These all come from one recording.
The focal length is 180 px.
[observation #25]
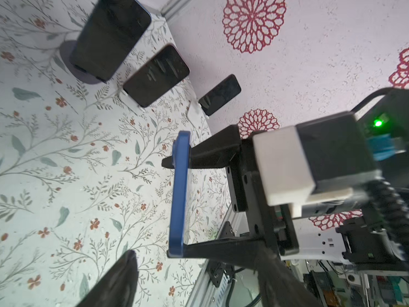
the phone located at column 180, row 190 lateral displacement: Left by 1.1cm
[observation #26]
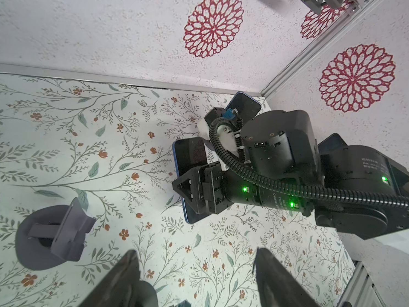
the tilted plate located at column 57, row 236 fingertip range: 19.0cm
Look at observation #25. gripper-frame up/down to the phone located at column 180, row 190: Up by 1.9cm
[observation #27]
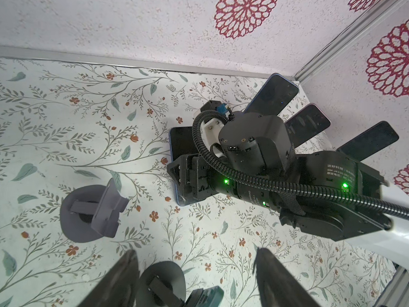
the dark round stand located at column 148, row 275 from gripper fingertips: 26.1cm
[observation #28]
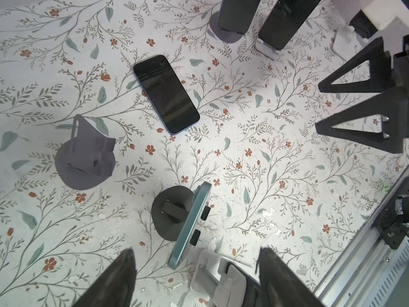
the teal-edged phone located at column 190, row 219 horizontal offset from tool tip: Left by 0.6cm
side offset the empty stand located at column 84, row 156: Left by 13.9cm
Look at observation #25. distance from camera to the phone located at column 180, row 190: 11.2cm
